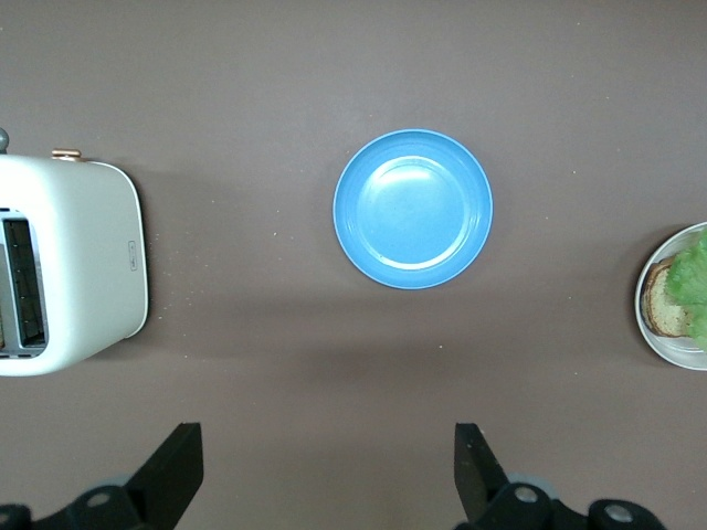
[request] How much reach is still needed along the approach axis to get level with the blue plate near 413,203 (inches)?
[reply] ~15.4 inches
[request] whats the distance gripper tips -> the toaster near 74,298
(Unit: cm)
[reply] ~38.2 centimeters
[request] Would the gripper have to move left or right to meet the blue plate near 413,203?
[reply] Right
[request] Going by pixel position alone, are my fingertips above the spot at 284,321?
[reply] No
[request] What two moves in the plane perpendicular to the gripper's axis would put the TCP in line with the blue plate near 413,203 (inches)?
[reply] Right by 3.2 inches, up by 4.4 inches
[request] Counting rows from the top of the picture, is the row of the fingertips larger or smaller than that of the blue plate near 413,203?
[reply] Larger
